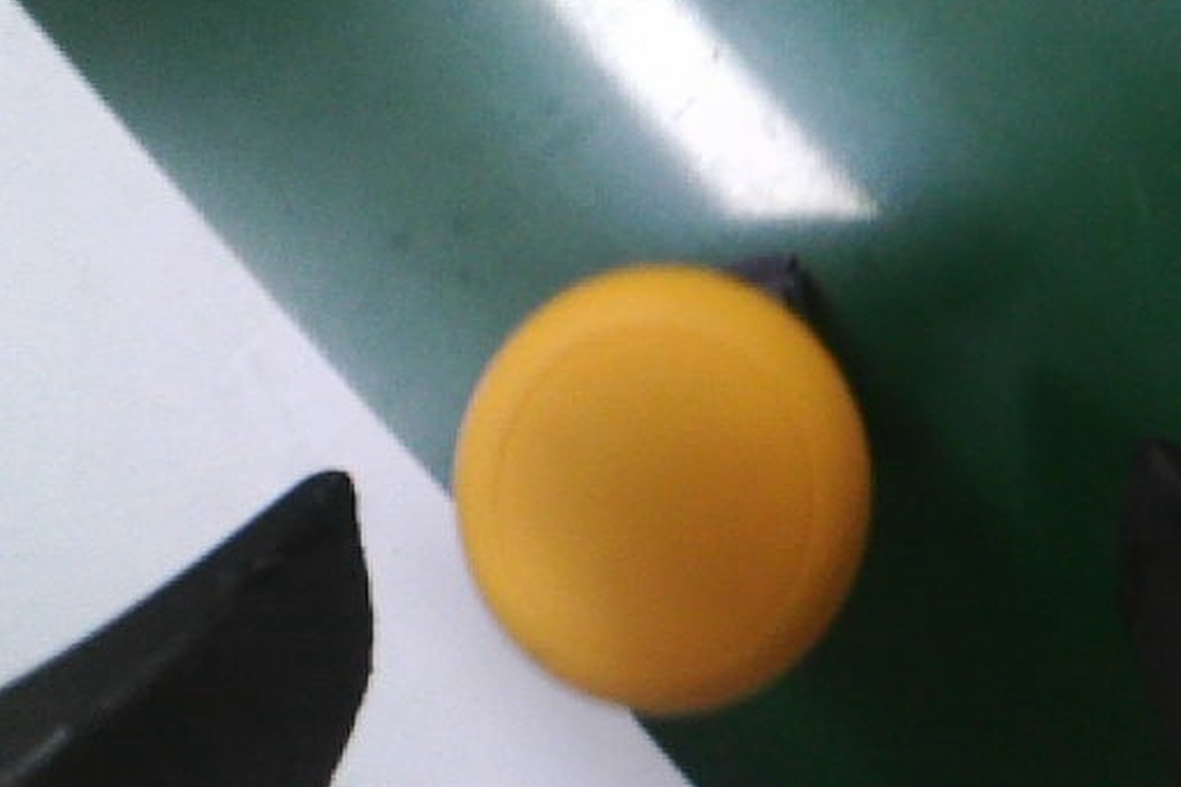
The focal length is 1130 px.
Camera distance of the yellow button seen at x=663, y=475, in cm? approx. 10.3 centimetres
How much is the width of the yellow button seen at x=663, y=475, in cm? approx. 4.0 centimetres
